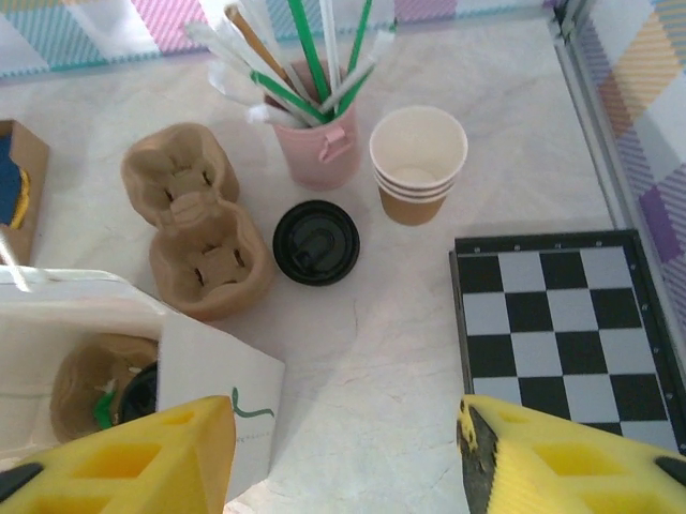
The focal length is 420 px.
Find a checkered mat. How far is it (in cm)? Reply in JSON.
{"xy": [568, 320], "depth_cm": 39.2}
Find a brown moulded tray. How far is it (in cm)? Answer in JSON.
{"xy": [90, 387], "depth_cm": 42.3}
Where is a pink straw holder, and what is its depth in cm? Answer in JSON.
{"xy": [315, 149], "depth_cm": 43.0}
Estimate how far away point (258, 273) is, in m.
0.394
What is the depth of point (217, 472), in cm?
8.2
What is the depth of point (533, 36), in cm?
56.6
